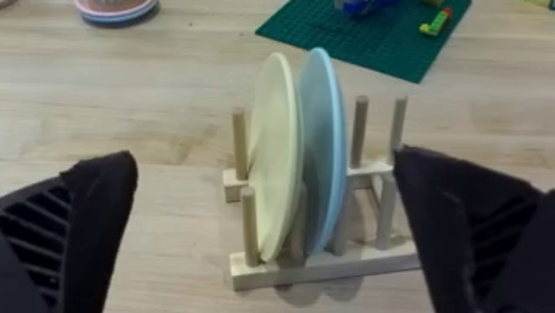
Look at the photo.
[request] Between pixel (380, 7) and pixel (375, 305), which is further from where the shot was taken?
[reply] Pixel (380, 7), by depth.
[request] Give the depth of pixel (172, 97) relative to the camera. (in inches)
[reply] Its depth is about 18.2 inches.
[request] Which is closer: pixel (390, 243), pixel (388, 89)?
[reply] Pixel (390, 243) is the nearer one.
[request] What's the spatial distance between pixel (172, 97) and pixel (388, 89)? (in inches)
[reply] 6.9 inches
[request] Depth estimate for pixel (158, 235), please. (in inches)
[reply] That's 14.2 inches.
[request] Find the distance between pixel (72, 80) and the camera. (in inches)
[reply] It's roughly 18.9 inches from the lens.
